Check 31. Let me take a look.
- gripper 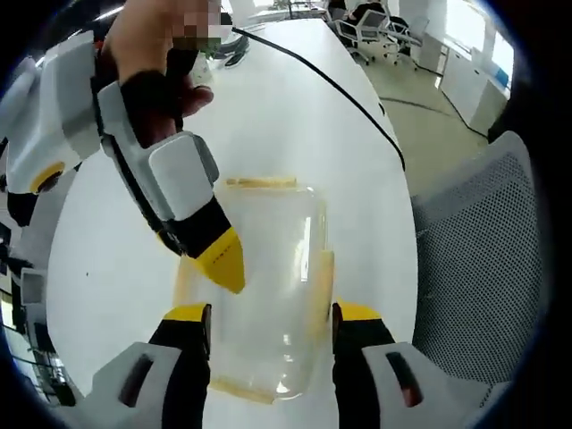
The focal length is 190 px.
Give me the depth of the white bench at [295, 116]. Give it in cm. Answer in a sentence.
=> The depth is 28.9 cm.
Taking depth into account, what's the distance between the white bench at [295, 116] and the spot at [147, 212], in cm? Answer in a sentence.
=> I'd say 27.0 cm.
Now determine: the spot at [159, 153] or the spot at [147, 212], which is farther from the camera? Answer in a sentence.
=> The spot at [147, 212] is further away.
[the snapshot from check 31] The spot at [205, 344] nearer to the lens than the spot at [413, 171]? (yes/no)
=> Yes.
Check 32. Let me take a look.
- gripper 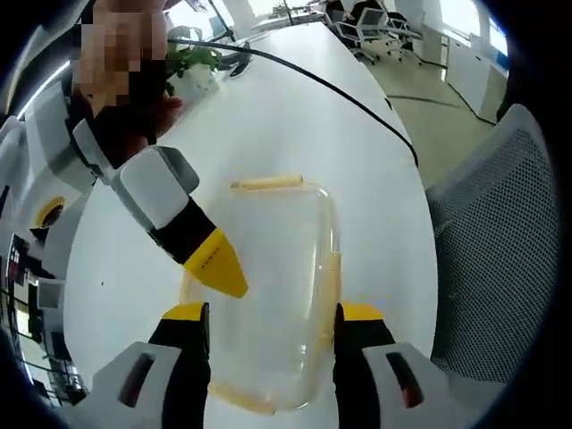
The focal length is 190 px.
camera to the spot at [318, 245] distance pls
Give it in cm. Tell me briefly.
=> About 19.8 cm from the camera.
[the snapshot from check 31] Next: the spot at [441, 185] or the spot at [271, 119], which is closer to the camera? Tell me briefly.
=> The spot at [441, 185], by the look of it.
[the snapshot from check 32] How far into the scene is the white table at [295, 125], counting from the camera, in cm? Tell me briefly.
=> Depth: 29.0 cm.
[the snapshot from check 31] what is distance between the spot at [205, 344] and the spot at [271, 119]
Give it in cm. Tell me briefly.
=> Approximately 31.8 cm.
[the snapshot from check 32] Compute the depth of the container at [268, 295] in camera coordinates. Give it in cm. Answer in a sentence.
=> The camera is 18.8 cm from the container at [268, 295].
